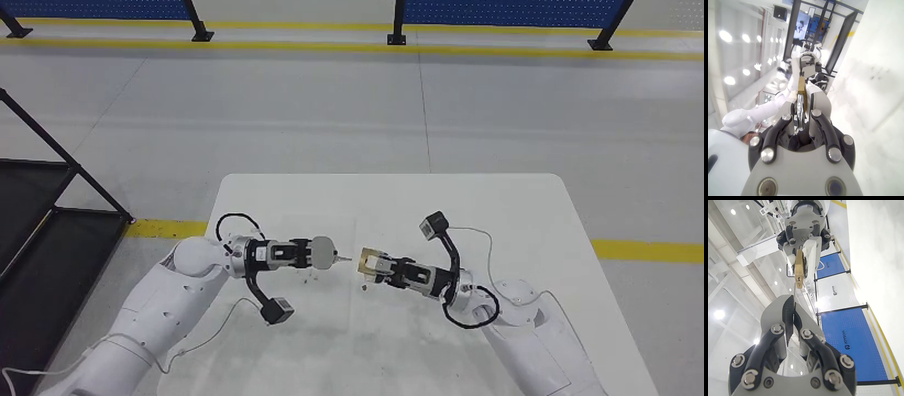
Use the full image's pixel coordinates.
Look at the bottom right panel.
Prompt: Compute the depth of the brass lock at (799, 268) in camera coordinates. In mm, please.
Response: 147 mm

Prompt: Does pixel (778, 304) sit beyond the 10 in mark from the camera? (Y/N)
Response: N

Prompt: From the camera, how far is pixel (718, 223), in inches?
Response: 112.8 in

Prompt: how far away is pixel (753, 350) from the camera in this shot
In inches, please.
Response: 2.8 in

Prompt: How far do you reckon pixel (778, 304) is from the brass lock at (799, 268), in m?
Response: 0.062 m

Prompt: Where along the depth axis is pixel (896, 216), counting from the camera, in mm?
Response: 240 mm

